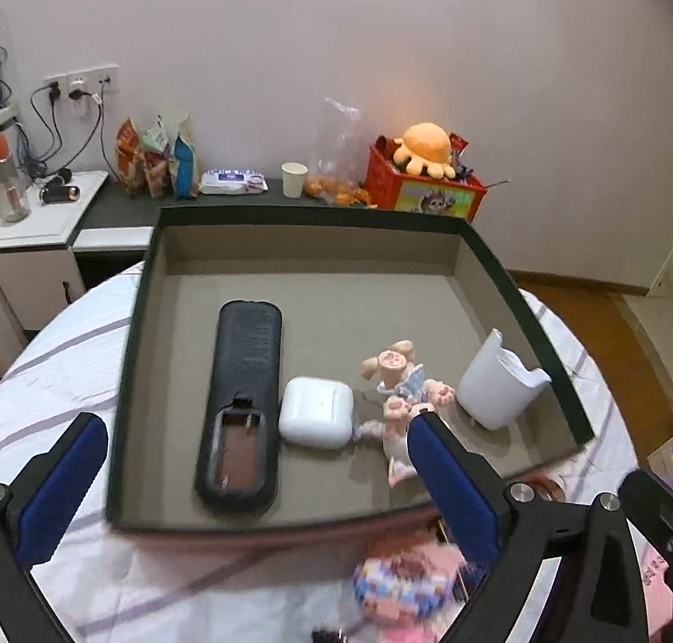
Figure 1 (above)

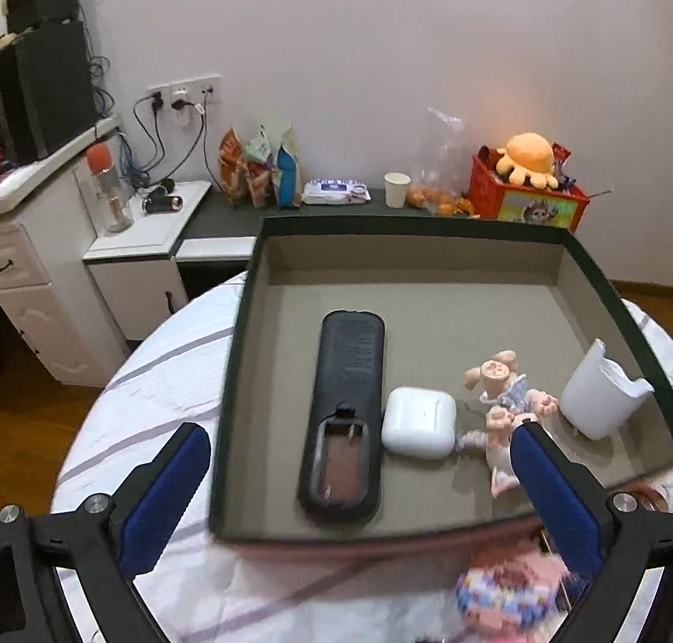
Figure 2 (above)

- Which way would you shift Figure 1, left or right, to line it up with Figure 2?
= right
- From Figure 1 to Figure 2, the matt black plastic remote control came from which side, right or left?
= left
